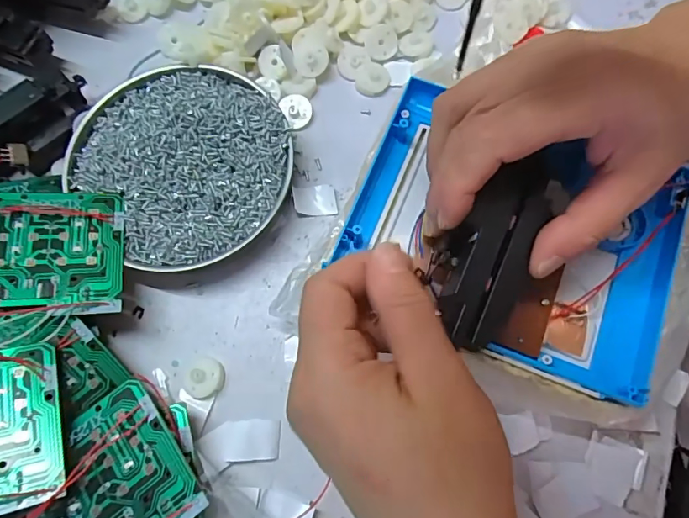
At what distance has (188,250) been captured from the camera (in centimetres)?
26.8

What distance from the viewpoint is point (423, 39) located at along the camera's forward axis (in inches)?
12.85

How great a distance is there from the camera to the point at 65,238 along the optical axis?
0.260 meters

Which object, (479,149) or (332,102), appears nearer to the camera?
(479,149)

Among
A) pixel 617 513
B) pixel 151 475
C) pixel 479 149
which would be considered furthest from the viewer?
pixel 617 513

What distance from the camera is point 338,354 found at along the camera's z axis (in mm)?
164

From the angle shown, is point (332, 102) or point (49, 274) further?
point (332, 102)

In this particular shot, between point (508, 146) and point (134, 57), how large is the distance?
28.4cm

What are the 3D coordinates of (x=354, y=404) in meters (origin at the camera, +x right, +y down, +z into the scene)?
(0.003, 0.048, 0.155)

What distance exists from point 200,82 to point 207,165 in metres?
0.058

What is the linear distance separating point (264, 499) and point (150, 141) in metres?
0.212

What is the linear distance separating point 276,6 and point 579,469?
0.337 metres

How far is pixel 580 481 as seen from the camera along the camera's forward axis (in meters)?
0.246

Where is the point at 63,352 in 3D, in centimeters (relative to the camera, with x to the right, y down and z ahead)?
(-14.5, 4.8, 24.3)

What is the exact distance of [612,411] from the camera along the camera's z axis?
22.5 cm

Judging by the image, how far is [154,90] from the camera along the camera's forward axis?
0.304m

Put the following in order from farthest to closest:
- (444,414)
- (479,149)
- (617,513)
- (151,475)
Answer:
1. (617,513)
2. (151,475)
3. (479,149)
4. (444,414)

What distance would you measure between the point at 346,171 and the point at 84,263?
6.37 inches

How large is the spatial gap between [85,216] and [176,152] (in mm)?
63

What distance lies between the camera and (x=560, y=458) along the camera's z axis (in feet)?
0.820

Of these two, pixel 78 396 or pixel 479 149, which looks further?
pixel 78 396

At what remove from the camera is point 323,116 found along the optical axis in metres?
0.316

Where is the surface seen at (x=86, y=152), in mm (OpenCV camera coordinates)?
(-157, -65, 287)
